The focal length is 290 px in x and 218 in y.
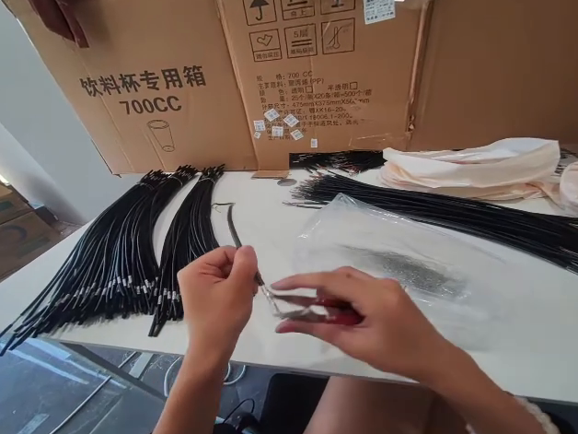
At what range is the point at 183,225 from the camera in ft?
1.863

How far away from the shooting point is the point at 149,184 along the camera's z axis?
2.432 ft

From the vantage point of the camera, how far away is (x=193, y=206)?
616 mm

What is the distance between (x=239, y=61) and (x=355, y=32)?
24.0 centimetres

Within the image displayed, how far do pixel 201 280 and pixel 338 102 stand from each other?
1.951 ft

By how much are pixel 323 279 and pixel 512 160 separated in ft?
1.698

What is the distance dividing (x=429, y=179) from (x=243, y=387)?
101.0cm

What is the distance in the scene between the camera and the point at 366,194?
595 mm

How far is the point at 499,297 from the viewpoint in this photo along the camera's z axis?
0.334 m

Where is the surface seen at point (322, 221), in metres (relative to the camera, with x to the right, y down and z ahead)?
(0.046, 0.007, 0.410)

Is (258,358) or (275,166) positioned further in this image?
(275,166)

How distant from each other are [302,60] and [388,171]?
351 mm

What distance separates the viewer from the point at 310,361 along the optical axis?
316 mm

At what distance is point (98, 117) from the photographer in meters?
0.773

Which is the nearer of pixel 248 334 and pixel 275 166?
pixel 248 334

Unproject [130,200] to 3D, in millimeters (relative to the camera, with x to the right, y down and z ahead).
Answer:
(-357, -50, 656)

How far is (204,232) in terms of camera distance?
1.780 ft

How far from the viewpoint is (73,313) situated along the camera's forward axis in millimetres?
386

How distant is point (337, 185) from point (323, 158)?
0.214 m

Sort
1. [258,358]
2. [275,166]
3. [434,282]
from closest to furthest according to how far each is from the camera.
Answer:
[258,358] → [434,282] → [275,166]

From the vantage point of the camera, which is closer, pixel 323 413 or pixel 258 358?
pixel 258 358

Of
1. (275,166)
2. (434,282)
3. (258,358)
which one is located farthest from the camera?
(275,166)

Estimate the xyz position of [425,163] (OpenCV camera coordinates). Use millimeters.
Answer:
(264, -138, 564)
